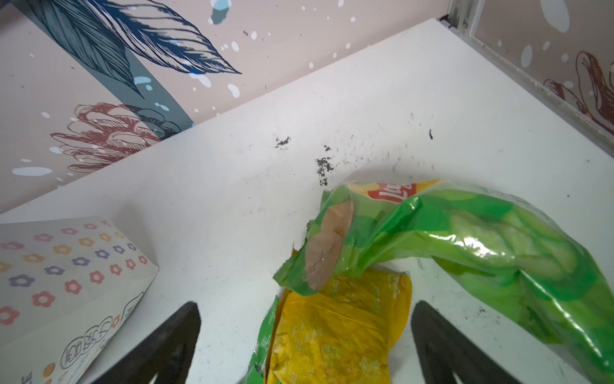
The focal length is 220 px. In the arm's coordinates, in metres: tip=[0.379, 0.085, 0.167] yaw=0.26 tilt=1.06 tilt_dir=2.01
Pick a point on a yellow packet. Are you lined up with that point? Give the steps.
Yellow packet: pixel (336, 332)
Going straight down, the gripper lands at: (342, 323)
Gap right in the picture ≈ -0.004 m
Gap up in the picture ≈ -0.005 m
Picture right, in the arm's axes = (cos(yaw), sin(yaw)) = (cos(0.26), sin(0.26)) = (0.966, 0.257)
Picture up, in the arm's axes = (-sin(yaw), cos(yaw)) = (-0.257, 0.966)
Move = gap right × picture right + gap up × picture up = -0.004 × (0.966, 0.257) + (-0.005) × (-0.257, 0.966) = (-0.003, -0.006) m
New position = tip + move = (0.379, 0.085) + (-0.003, -0.006) = (0.376, 0.079) m
Length of the move = √((-0.003)² + (-0.006)²) = 0.007 m
Lined up (within 0.02 m)? 0.007 < 0.02, so yes
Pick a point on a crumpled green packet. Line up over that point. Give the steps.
Crumpled green packet: pixel (465, 239)
Going straight down, the gripper lands at: (342, 323)
Gap right in the picture ≈ 0.079 m
Gap up in the picture ≈ 0.032 m
Picture right, in the arm's axes = (cos(yaw), sin(yaw)) = (cos(0.26), sin(0.26)) = (0.966, 0.257)
Picture up, in the arm's axes = (-sin(yaw), cos(yaw)) = (-0.257, 0.966)
Move = gap right × picture right + gap up × picture up = 0.079 × (0.966, 0.257) + 0.032 × (-0.257, 0.966) = (0.068, 0.051) m
New position = tip + move = (0.379, 0.085) + (0.068, 0.051) = (0.447, 0.136) m
Length of the move = √(0.068² + 0.051²) = 0.085 m
Already lined up (within 0.02 m)? 0.085 ≥ 0.02, so no
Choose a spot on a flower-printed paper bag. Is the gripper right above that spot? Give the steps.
Flower-printed paper bag: pixel (66, 266)
Going straight down, the gripper lands at: (342, 323)
Gap right in the picture ≈ -0.272 m
Gap up in the picture ≈ 0.048 m
Picture right, in the arm's axes = (cos(yaw), sin(yaw)) = (cos(0.26), sin(0.26)) = (0.966, 0.257)
Picture up, in the arm's axes = (-sin(yaw), cos(yaw)) = (-0.257, 0.966)
Move = gap right × picture right + gap up × picture up = -0.272 × (0.966, 0.257) + 0.048 × (-0.257, 0.966) = (-0.275, -0.024) m
New position = tip + move = (0.379, 0.085) + (-0.275, -0.024) = (0.104, 0.061) m
Length of the move = √((-0.275)² + (-0.024)²) = 0.276 m
Lined up (within 0.02 m)? 0.276 ≥ 0.02, so no
